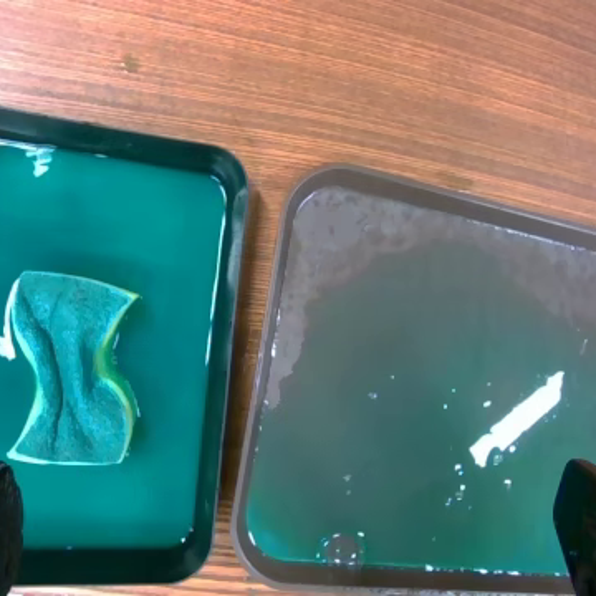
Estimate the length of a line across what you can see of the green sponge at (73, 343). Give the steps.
True span ≈ 11.0 cm
Opposite edges: (72, 464), (74, 277)
Span in the image = √((74 - 72)² + (464 - 277)²) = 187 px
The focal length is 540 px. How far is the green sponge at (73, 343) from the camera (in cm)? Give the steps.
Depth = focal length × true span / span in the image = 540 × 11.0 / 187 = 31.8 cm
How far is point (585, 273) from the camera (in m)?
0.454
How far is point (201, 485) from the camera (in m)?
0.356
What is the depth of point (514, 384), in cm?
43.0
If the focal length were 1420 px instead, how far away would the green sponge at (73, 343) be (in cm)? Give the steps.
Depth = focal length × true span / span in the image = 1420 × 11.0 / 187 = 83.5 cm
